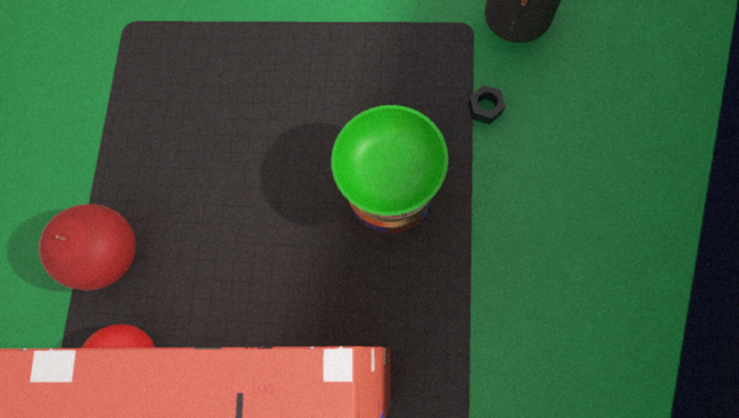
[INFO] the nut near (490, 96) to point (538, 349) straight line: 25 centimetres.
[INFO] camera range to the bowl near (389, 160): 47 centimetres.
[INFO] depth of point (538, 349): 50 centimetres.
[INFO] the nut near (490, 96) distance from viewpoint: 55 centimetres.
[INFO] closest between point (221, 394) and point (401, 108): Point (221, 394).
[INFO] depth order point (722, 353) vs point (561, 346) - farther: Point (722, 353).
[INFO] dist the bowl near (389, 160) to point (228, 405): 30 centimetres.
